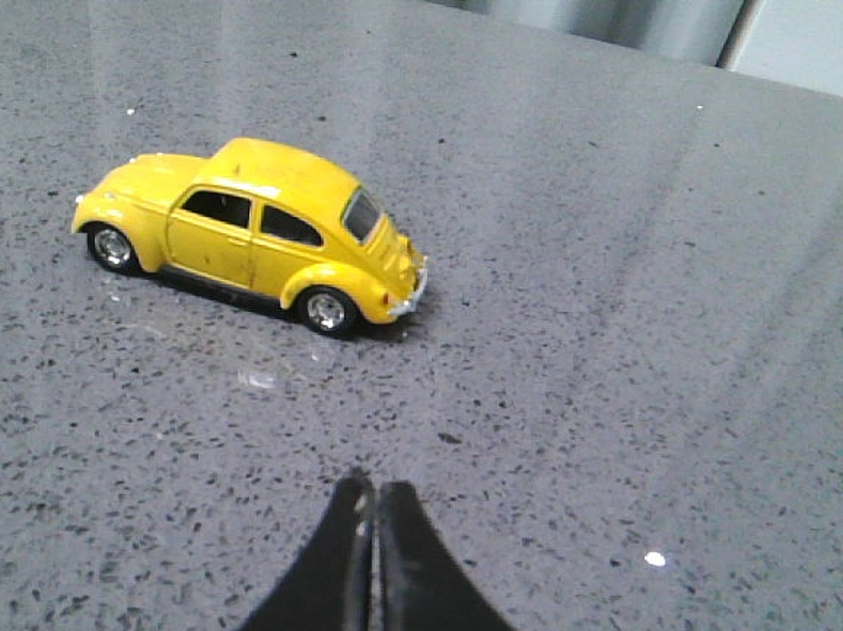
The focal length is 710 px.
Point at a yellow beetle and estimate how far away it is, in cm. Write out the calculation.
Pixel: (264, 217)
Opposite edges: (104, 179), (426, 275)
Size in pixels = sqrt((426 - 104)^2 + (275 - 179)^2) = 336 px
Real size ≈ 10.4 cm
Depth = focal length * real size / size in pixels = 710 * 10.4 / 336 = 22.0 cm
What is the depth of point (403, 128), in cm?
35.3
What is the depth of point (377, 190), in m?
0.296
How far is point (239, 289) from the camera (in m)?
0.219
